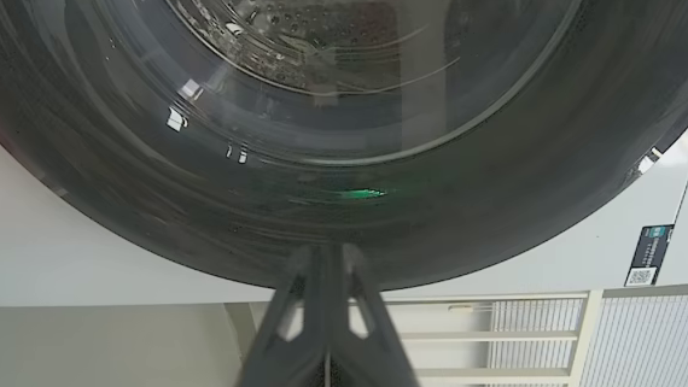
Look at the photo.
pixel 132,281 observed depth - 48.2 cm
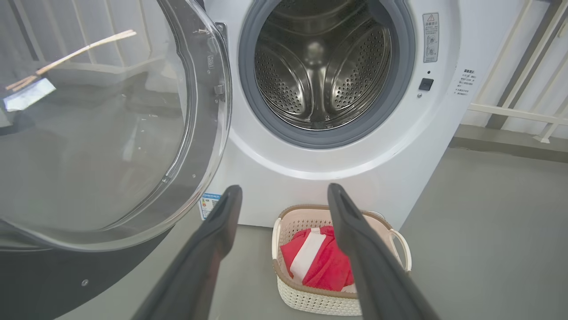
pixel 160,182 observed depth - 30.9 cm
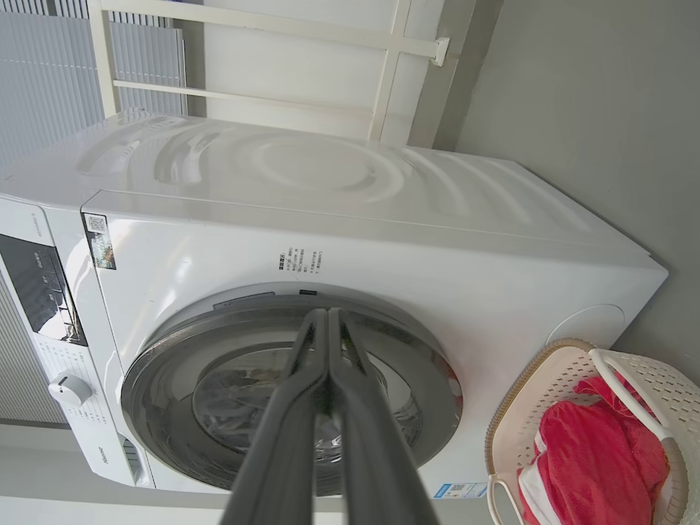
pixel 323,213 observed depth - 40.2 cm
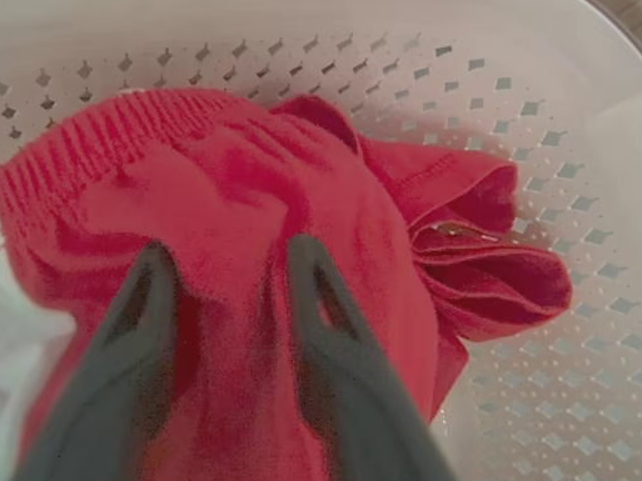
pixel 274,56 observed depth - 16.9 cm
